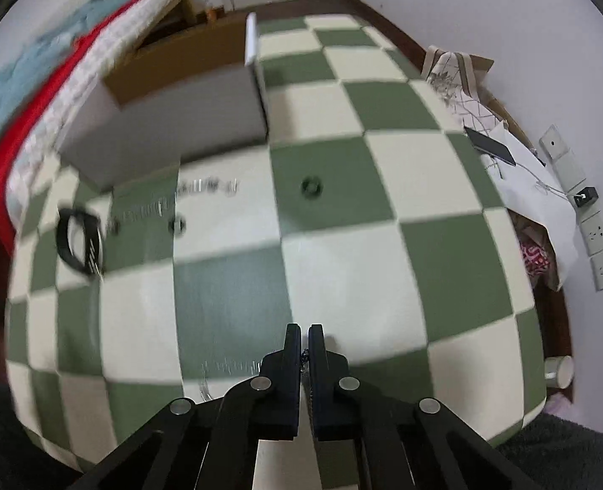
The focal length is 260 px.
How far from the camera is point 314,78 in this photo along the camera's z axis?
0.779ft

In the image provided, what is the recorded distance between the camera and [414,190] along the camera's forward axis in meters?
0.180

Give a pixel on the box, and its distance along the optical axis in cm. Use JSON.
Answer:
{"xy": [171, 118], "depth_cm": 16.6}

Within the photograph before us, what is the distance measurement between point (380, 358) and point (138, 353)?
16.9cm

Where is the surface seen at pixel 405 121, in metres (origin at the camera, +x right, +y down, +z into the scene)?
(0.095, -0.116, 0.207)

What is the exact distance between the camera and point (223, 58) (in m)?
0.224

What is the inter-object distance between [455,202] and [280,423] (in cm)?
19.0

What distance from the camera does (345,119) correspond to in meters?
0.211

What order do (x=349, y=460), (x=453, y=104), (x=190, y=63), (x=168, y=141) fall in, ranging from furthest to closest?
(x=453, y=104) → (x=190, y=63) → (x=168, y=141) → (x=349, y=460)

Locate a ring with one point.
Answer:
[311, 186]

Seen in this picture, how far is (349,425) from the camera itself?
58 millimetres

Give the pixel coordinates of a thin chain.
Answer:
[305, 358]

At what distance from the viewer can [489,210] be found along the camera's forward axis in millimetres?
171

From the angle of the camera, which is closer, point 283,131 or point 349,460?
point 349,460

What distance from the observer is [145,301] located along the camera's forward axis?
0.542 feet

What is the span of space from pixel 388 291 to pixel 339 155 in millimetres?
110

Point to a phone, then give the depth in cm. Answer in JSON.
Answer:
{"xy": [491, 148], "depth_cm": 48.8}

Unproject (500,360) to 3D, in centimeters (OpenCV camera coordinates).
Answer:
(14.1, 7.8, 13.0)

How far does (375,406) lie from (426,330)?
0.102 metres

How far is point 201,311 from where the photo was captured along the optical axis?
0.160 metres

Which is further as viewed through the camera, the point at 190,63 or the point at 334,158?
the point at 190,63
